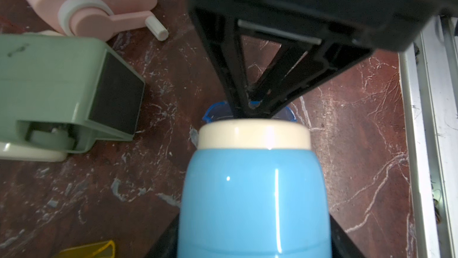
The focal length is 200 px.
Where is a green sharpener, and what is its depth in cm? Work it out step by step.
Pixel: (57, 91)
Endpoints: (51, 149), (59, 36)
Size in the image = √((59 - 51)² + (149 - 36)²) = 113 px
Actual size ≈ 6.3 cm
Depth = focal length · actual size / size in the image = 200 · 6.3 / 113 = 11.2 cm
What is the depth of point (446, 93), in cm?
17.5
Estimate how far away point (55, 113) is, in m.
0.10
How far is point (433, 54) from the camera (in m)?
0.19
